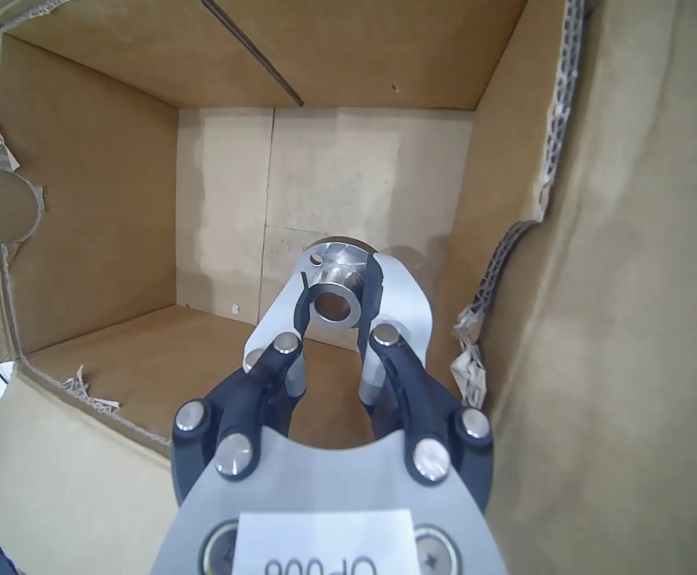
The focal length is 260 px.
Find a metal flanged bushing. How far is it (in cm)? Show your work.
Pixel: (335, 264)
Edges: (321, 324), (342, 236)
Size in pixels = √((342 - 321)² + (324 - 236)²) = 90 px
True size ≈ 4.9 cm
Distance from the camera = focal length × true size / size in pixels = 260 × 4.9 / 90 = 14.2 cm
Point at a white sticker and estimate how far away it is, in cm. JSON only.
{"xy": [366, 542], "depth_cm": 4.6}
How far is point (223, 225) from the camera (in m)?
0.28
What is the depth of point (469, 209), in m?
0.17
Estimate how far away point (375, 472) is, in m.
0.06
